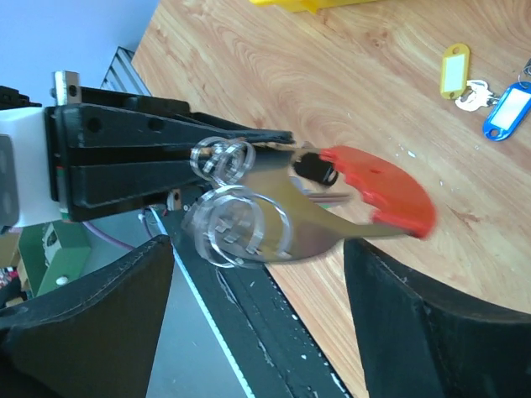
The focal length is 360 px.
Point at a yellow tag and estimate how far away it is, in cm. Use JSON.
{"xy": [454, 69], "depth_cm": 31.3}
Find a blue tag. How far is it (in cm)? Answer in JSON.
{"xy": [510, 110], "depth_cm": 28.3}
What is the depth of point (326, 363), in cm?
38.6
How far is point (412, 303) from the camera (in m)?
0.079
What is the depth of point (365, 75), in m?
0.371
